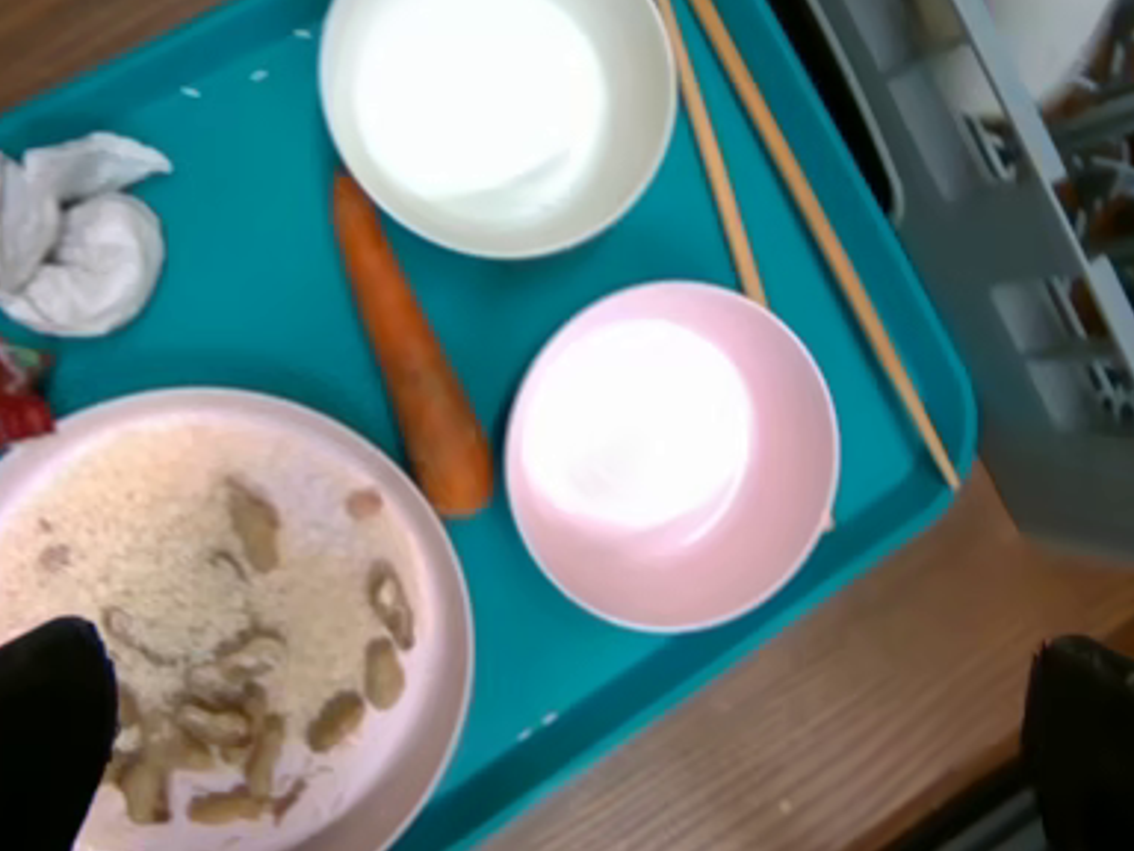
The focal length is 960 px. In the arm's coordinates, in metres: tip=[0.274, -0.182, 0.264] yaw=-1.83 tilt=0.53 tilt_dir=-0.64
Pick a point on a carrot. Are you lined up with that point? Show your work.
Carrot: pixel (441, 432)
Spot straight below the gripper: (420, 453)
Gap right in the picture: about 0.007 m
Gap up in the picture: about 0.007 m
Picture right, in the arm's axes = (cos(yaw), sin(yaw)) = (cos(-1.83), sin(-1.83)) = (-0.256, -0.967)
Picture up, in the arm's axes = (-sin(yaw), cos(yaw)) = (0.967, -0.256)
Move = gap right * picture right + gap up * picture up = 0.007 * (-0.256, -0.967) + 0.007 * (0.967, -0.256) = (0.005, -0.009) m
Goal = tip + move = (0.274, -0.182) + (0.005, -0.009) = (0.279, -0.191) m
Distance to move = sqrt(0.005^2 + (-0.009)^2) = 0.010 m
Lined up (within 0.02 m)? 0.010 < 0.02, so yes
